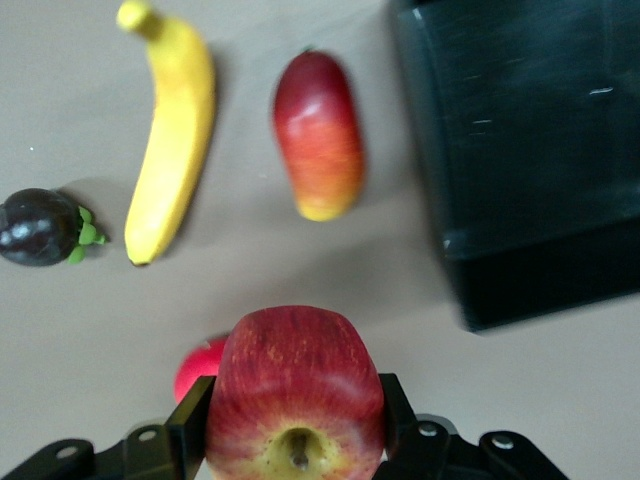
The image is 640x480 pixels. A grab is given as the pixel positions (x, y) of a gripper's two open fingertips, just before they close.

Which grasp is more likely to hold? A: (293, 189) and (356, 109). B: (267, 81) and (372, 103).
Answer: B

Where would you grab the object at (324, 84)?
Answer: [[267, 153], [375, 123]]

